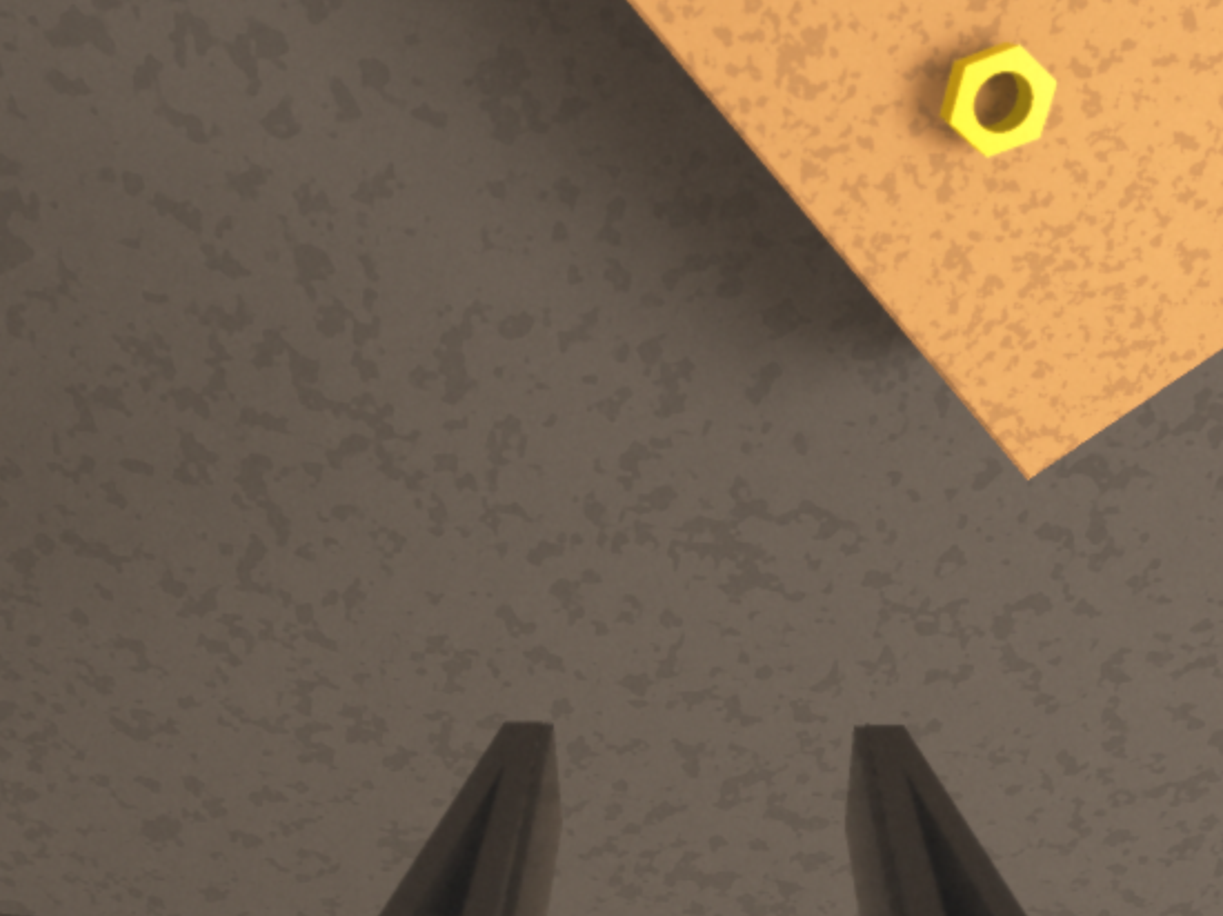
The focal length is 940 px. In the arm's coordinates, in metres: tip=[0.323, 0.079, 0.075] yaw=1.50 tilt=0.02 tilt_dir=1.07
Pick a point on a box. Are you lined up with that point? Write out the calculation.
Box: pixel (1139, 152)
Spot straight below the gripper: (692, 333)
Error right in the picture ≈ 0.066 m
Error up in the picture ≈ 0.052 m
Picture right, in the arm's axes = (cos(yaw), sin(yaw)) = (cos(1.50), sin(1.50)) = (0.071, 0.997)
Picture up, in the arm's axes = (-sin(yaw), cos(yaw)) = (-0.997, 0.071)
Move = error right * picture right + error up * picture up = 0.066 * (0.071, 0.997) + 0.052 * (-0.997, 0.071) = (-0.047, 0.069) m
Target = tip + move = (0.323, 0.079) + (-0.047, 0.069) = (0.276, 0.148) m
Distance to move = sqrt((-0.047)^2 + 0.069^2) = 0.083 m
Lined up (within 0.02 m)? 0.083 >= 0.02, so no
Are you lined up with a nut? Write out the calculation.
Nut: pixel (1021, 112)
Spot straight below the gripper: (692, 333)
Error right in the picture ≈ 0.046 m
Error up in the picture ≈ 0.058 m
Picture right, in the arm's axes = (cos(yaw), sin(yaw)) = (cos(1.50), sin(1.50)) = (0.071, 0.997)
Picture up, in the arm's axes = (-sin(yaw), cos(yaw)) = (-0.997, 0.071)
Move = error right * picture right + error up * picture up = 0.046 * (0.071, 0.997) + 0.058 * (-0.997, 0.071) = (-0.055, 0.050) m
Target = tip + move = (0.323, 0.079) + (-0.055, 0.050) = (0.268, 0.129) m
Distance to move = sqrt((-0.055)^2 + 0.050^2) = 0.074 m
Lined up (within 0.02 m)? 0.074 >= 0.02, so no
